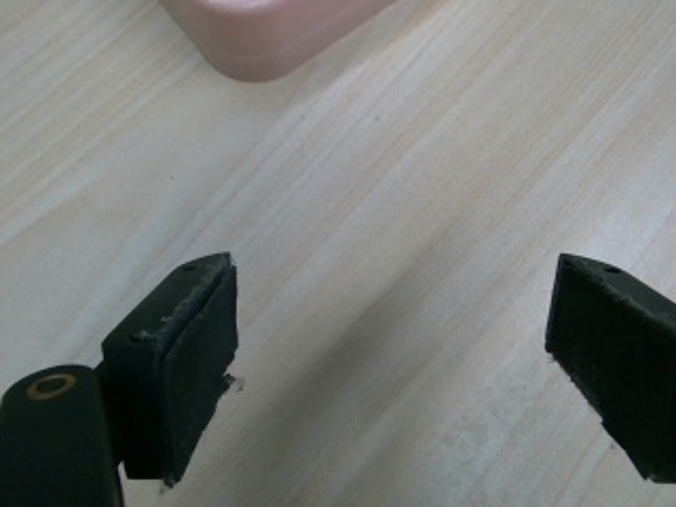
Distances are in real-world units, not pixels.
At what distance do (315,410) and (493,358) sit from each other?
58 mm

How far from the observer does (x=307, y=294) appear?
145mm

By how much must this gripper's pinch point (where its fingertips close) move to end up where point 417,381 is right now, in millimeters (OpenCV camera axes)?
(11, 32, 28)

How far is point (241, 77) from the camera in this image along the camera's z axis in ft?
0.513

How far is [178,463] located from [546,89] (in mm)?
162

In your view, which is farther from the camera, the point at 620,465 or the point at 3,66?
the point at 3,66

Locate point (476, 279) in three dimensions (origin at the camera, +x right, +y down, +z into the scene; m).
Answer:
(0.045, 0.009, 0.147)

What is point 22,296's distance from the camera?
0.471 feet

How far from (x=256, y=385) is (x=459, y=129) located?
0.108m

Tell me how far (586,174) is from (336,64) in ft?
0.311

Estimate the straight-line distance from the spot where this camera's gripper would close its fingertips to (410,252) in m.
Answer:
0.038

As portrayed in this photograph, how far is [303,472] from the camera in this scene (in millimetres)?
136

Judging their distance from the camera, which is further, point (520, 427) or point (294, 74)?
point (294, 74)

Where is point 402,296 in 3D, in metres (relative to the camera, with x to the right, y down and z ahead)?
(0.021, 0.014, 0.146)

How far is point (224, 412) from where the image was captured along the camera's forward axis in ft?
0.454

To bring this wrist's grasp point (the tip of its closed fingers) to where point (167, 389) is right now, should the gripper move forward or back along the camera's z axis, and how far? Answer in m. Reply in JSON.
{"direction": "back", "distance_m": 0.045}

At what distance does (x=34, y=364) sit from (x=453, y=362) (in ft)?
0.417

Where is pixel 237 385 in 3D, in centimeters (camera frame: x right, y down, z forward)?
(-3.0, 4.0, 14.0)

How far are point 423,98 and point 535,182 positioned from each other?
48mm

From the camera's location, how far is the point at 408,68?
0.161m

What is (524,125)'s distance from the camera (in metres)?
0.158

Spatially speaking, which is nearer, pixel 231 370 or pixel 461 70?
pixel 231 370

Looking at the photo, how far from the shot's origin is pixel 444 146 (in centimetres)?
15.6

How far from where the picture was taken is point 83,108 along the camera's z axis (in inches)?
6.14

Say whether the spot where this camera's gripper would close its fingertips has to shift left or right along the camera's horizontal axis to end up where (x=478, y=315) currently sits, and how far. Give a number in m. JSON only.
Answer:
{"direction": "right", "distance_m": 0.032}
